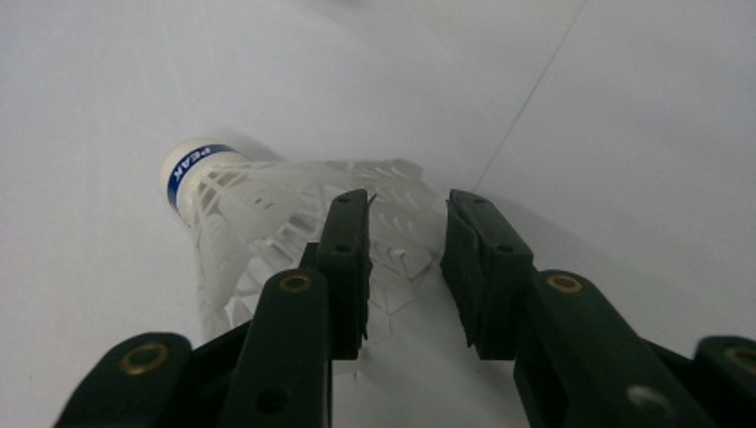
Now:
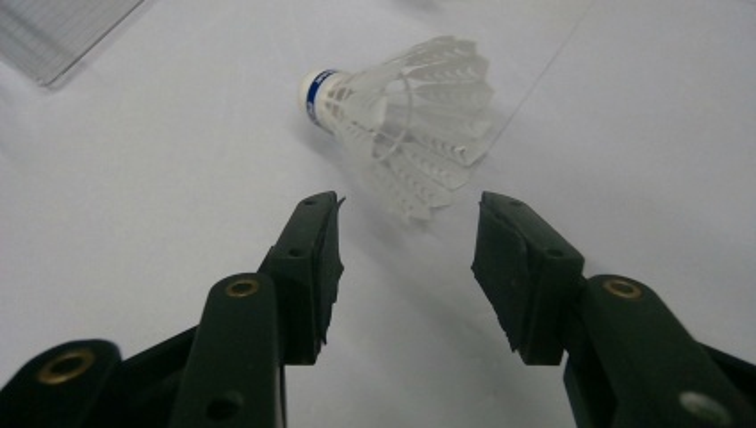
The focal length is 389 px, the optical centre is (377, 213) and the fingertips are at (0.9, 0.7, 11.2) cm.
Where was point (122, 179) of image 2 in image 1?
out of view
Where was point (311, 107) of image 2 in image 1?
[172, 196]
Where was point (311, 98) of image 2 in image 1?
[174, 184]
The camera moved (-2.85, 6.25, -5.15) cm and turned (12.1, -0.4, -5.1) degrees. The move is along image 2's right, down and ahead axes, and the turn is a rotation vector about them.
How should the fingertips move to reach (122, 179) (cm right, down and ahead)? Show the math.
Same point in image 1: out of view, so can't triangulate
Depth ≈ 19.4 cm
Right of the camera ≈ -12.9 cm
Down from the camera ≈ -1.7 cm
Offset = (right, down, depth) - fingertips = (-12.9, -1.7, 19.4) - (0.9, 0.7, 11.2) = (-13.8, -2.4, 8.2) cm
Between the fingers? no
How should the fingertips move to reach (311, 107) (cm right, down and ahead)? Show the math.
Same point in image 1: (172, 196)
Lens distortion: small
With the camera's turn undone = (172, 196) rotated by (-12.1, 0.4, 5.1) degrees = (172, 260)
Shift in y = 260 - 107 = 153 px
Pixels from centre = 260 - 213 = 47 px
Depth = (focal length * move down - pixels from centre * move ahead) / shift = (389 * 6.25 - 47 * (-5.15)) / 153 = (2431.25 - (-242.05)) / 153 = 2673.3 / 153 = 17.5 cm
Right of the camera = (x - centre x) * depth / focal length = (311 - 377) * 17.5 / 389 = -3.0 cm
Down from the camera = (y - centre y) * depth / focal length = (107 - 213) * 17.5 / 389 = -4.8 cm
Offset = (right, down, depth) - fingertips = (-3.0, -4.8, 17.5) - (0.9, 0.7, 11.2) = (-3.9, -5.5, 6.3) cm
Between the fingers? no
